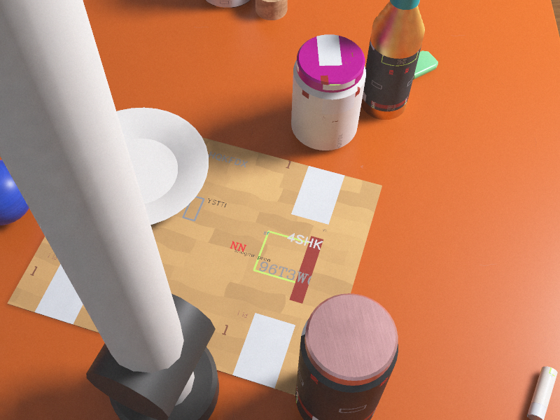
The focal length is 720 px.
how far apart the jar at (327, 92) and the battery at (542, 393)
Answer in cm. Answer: about 34.9 cm
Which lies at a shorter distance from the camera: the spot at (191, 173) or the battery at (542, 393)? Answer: the battery at (542, 393)
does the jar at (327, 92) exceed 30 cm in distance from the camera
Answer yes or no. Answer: yes
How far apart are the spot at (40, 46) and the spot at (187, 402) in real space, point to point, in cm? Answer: about 42.7 cm
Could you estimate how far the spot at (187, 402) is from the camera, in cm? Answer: about 62.2 cm
